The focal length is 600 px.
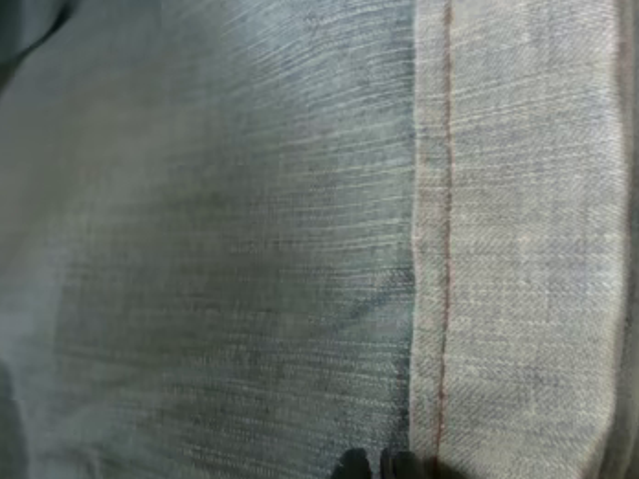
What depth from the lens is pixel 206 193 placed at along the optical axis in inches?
6.06

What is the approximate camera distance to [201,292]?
5.98 inches

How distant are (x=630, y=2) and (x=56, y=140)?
17.3cm

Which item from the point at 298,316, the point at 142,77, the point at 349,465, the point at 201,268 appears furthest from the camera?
the point at 142,77

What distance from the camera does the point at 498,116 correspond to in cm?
10.3

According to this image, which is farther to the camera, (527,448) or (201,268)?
(201,268)

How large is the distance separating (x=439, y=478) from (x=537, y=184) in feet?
0.178

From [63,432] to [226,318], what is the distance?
0.066 m

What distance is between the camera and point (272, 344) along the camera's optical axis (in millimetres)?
136

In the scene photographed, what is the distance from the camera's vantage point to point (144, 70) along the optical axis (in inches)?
6.91

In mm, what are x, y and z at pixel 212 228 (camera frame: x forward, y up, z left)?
(152, 3, 26)

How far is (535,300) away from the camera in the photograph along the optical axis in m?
0.095

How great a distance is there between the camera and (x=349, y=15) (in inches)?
5.04

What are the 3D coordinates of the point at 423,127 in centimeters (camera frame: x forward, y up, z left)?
(11.4, 2.2, -2.0)

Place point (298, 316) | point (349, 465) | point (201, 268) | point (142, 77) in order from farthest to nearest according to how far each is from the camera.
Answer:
point (142, 77), point (201, 268), point (298, 316), point (349, 465)

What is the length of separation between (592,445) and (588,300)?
0.89 inches

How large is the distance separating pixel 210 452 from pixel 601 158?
10.7cm

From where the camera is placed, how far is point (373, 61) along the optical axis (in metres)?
0.124

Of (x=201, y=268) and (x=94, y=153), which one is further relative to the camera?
(x=94, y=153)

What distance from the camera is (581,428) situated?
0.088 m

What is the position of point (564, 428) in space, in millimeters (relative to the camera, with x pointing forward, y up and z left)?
(90, -30, -39)

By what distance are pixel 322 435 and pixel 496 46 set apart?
3.28 inches
